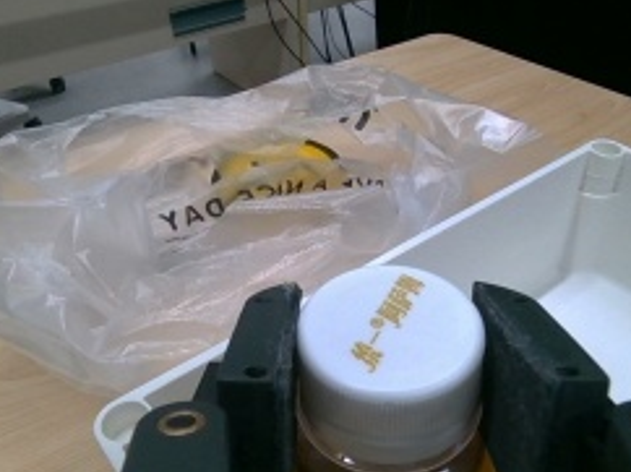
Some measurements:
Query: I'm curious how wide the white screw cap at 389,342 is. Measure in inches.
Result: 1.1 in
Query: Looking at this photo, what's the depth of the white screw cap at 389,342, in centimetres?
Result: 8.7 cm
